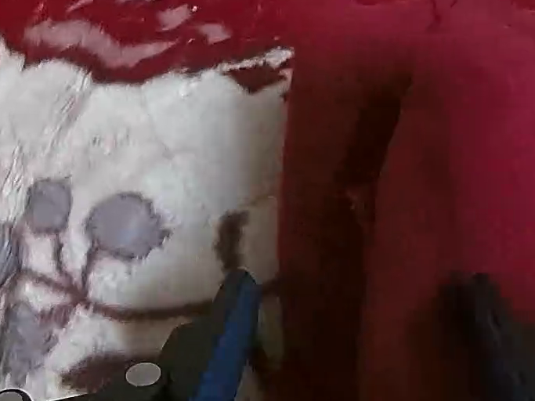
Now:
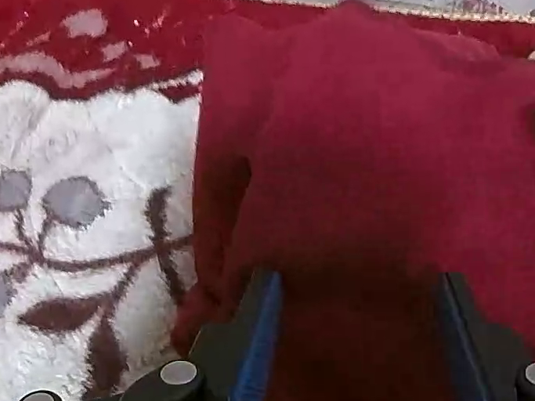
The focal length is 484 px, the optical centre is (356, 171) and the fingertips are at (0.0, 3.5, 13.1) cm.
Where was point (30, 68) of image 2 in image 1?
[71, 42]
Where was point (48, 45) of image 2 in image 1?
[94, 10]
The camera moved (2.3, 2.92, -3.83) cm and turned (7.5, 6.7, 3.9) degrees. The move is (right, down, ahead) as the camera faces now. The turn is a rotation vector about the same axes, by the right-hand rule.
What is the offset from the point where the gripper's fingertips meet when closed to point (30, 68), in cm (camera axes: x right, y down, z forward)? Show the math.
In image 1: (71, 42)
Lens distortion: too large to triangulate
Depth ≈ 20.0 cm
Right of the camera ≈ -16.5 cm
Down from the camera ≈ -5.2 cm
Offset = (right, down, depth) − fingertips = (-16.5, -5.2, 20.0) − (0.0, 3.5, 13.1) = (-16.5, -8.7, 6.9) cm
Between the fingers? no
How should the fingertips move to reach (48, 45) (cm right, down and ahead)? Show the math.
In image 1: (94, 10)
Lens distortion: too large to triangulate
Depth ≈ 21.6 cm
Right of the camera ≈ -16.6 cm
Down from the camera ≈ -6.8 cm
Offset = (right, down, depth) − fingertips = (-16.6, -6.8, 21.6) − (0.0, 3.5, 13.1) = (-16.6, -10.3, 8.5) cm
Between the fingers? no
